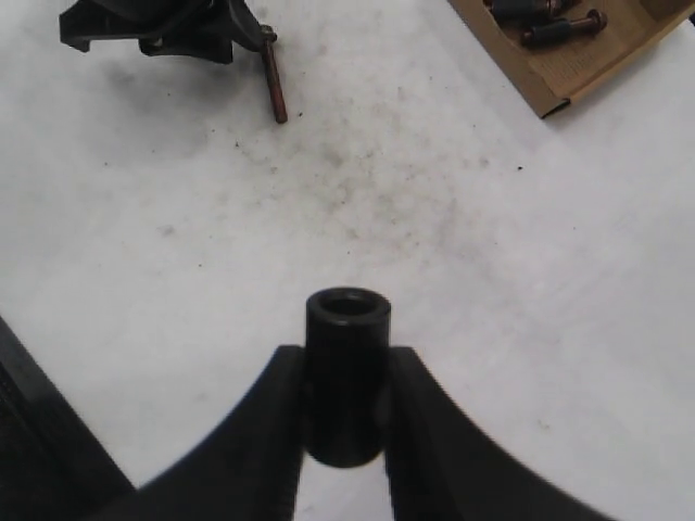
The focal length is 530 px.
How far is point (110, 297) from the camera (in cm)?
38.1
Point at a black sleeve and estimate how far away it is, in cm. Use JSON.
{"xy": [348, 402], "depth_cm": 10.8}
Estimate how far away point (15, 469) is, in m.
0.356
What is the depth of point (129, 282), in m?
0.384
